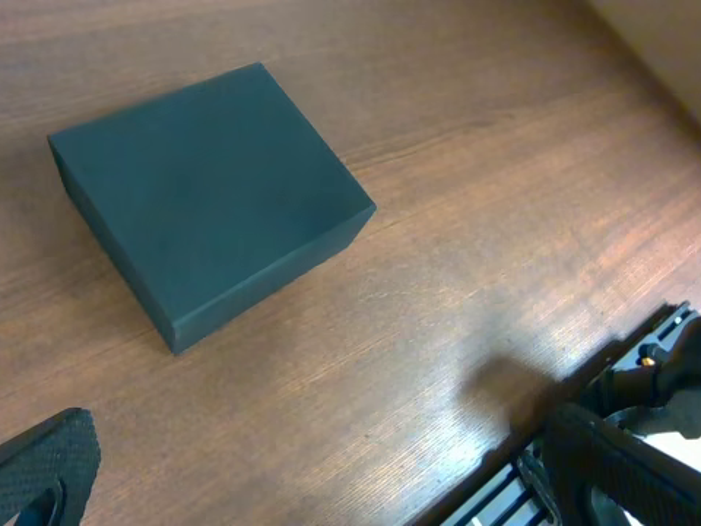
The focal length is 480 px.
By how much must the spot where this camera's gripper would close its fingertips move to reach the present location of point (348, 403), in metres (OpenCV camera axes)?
(0.004, 0.093, 0.333)

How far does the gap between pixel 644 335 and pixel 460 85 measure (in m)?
0.397

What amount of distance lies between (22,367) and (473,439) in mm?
396

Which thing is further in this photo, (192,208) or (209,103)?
(209,103)

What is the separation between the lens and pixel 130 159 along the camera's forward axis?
1.176 ft

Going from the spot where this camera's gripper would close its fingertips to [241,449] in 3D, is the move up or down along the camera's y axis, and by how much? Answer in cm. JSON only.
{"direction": "down", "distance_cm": 11.8}

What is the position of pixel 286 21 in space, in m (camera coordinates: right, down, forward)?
(-0.082, -0.310, 0.603)

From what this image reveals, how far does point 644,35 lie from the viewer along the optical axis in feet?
2.821

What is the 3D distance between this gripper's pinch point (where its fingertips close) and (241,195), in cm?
30.9

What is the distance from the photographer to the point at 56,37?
476mm

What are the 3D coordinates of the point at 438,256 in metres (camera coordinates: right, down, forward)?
(0.097, -0.007, 0.531)

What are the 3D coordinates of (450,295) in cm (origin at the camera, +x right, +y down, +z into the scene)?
(10.6, 3.5, 51.6)

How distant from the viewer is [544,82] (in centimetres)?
74.0

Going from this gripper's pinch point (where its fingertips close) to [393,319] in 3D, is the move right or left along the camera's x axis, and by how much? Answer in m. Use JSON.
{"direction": "right", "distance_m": 0.049}

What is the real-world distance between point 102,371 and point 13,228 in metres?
0.148

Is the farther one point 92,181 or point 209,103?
point 209,103

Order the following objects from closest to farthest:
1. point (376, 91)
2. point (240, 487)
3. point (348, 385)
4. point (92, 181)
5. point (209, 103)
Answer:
point (92, 181)
point (240, 487)
point (209, 103)
point (348, 385)
point (376, 91)

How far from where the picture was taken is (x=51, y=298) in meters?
0.376

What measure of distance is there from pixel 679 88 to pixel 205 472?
3.171ft

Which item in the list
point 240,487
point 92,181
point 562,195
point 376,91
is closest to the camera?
point 92,181

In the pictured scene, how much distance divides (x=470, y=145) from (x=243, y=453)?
1.516 feet

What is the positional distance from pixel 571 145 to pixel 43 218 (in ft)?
2.204

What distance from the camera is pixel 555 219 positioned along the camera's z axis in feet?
2.041

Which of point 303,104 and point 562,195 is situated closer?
point 303,104

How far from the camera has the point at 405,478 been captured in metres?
0.419

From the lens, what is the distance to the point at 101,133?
1.181 feet

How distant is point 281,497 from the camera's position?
377 mm
